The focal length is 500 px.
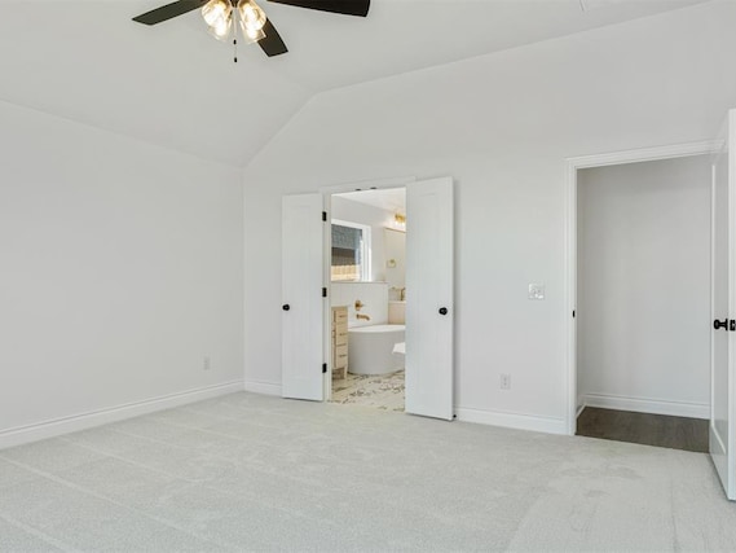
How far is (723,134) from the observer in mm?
2830

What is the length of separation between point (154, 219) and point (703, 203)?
487cm

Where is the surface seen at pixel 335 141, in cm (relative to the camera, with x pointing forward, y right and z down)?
(491, -32, -131)

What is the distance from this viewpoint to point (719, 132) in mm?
3009

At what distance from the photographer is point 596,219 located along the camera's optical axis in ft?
16.0

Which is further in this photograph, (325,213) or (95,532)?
(325,213)

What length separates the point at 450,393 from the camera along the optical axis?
4176 millimetres

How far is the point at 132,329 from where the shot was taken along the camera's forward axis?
4.36 metres

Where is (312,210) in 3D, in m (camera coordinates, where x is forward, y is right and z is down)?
(4.97, -0.55, -0.65)

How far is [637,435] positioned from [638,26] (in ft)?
9.78

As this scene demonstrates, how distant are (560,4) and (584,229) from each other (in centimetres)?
219

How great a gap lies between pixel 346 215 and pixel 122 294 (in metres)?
3.93

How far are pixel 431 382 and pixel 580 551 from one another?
2210 mm

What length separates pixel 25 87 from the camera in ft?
11.3

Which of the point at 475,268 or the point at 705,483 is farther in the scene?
the point at 475,268

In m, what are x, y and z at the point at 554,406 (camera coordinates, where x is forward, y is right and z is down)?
(3.85, 1.42, 0.99)

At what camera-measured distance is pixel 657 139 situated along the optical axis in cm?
353

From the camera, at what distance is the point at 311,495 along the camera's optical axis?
8.72 ft

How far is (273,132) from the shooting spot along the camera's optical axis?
5180mm

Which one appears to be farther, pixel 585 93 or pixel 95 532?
pixel 585 93

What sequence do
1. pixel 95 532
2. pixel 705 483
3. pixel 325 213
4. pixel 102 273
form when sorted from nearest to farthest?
pixel 95 532 < pixel 705 483 < pixel 102 273 < pixel 325 213

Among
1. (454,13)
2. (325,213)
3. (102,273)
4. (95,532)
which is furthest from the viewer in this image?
(325,213)

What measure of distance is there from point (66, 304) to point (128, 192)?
1089mm
